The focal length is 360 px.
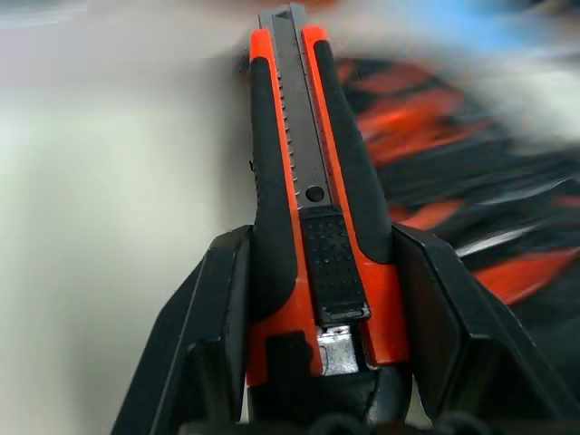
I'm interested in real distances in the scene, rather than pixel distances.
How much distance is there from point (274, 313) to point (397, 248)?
33mm

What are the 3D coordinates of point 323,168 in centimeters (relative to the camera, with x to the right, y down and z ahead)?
(1.0, -1.5, 10.5)

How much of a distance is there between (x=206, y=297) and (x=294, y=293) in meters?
0.02

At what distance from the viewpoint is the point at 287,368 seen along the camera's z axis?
7.5 cm

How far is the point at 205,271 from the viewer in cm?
7.1

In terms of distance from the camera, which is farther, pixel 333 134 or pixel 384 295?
pixel 333 134

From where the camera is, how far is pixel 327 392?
7.3 cm

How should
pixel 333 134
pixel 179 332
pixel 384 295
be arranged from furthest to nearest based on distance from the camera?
pixel 333 134, pixel 384 295, pixel 179 332

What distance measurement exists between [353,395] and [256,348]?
0.074 feet

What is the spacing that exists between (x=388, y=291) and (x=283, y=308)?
0.080 ft

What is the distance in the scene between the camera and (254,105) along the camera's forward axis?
118 millimetres

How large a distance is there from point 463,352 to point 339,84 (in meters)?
0.09

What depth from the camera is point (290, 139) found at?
0.11 meters

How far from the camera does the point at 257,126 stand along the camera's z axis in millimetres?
113

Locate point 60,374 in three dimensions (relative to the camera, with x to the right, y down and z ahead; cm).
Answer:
(-7.7, 5.2, 11.8)

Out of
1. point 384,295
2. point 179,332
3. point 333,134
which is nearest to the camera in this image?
point 179,332

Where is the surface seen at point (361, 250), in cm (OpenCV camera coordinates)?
(1.7, 0.8, 8.7)

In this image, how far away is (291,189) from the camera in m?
0.10

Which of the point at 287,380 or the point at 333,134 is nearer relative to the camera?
the point at 287,380

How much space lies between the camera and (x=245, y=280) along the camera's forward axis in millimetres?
79

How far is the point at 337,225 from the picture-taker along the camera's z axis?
0.296 feet

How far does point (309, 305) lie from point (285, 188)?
0.03 m
